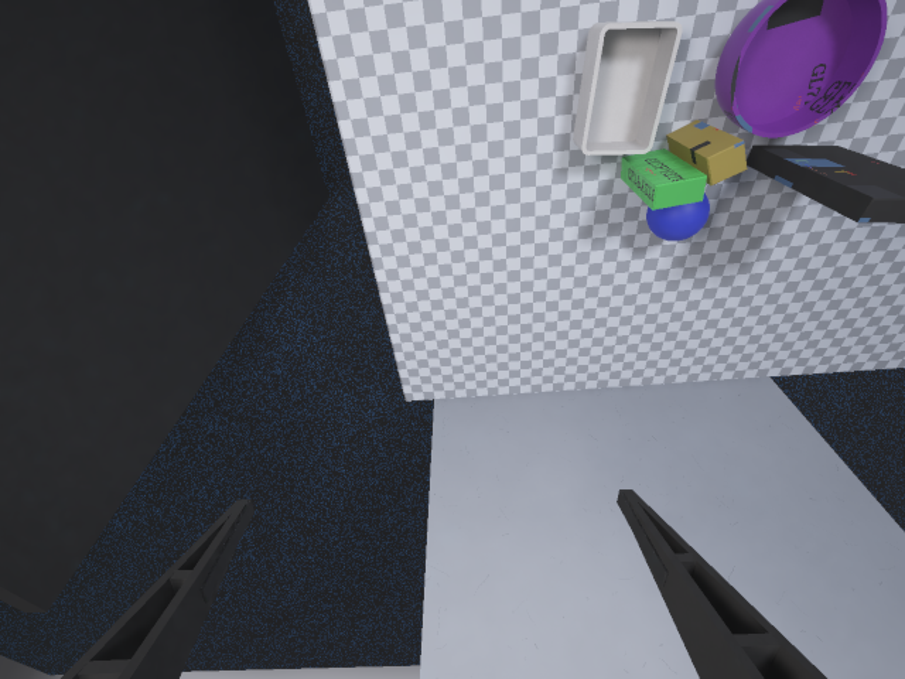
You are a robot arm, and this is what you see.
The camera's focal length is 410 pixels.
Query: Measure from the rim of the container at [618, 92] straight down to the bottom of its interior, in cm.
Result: 2.4
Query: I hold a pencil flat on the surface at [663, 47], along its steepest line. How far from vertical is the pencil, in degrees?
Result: 2
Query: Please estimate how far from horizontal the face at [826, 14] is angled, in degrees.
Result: 0
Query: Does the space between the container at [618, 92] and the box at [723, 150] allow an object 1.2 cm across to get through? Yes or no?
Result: yes
